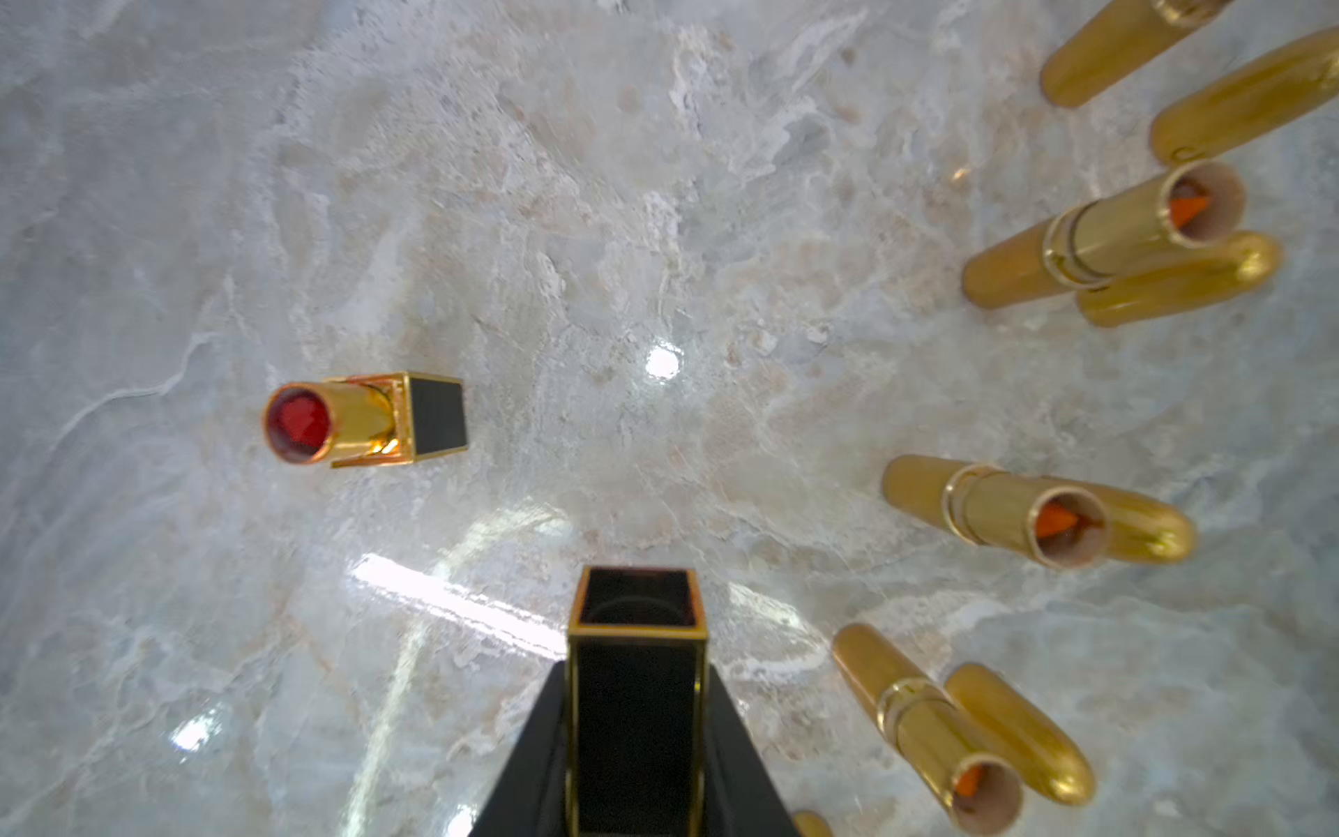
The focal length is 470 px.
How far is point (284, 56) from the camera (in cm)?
15.6
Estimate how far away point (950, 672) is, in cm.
15.5
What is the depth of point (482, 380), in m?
0.157
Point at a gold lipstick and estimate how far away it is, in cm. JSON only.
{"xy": [1137, 231], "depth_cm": 10.1}
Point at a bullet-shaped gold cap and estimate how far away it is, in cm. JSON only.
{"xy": [1034, 745], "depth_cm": 12.5}
